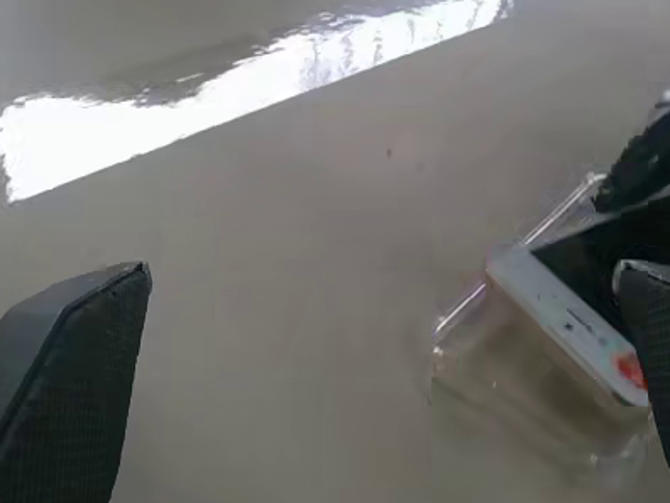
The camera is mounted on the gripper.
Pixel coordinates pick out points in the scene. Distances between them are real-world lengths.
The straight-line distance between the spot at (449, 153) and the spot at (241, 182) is 3.3 in.
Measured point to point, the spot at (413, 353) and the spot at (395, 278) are 1.1 in apart.
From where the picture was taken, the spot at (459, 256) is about 8.4 in away.
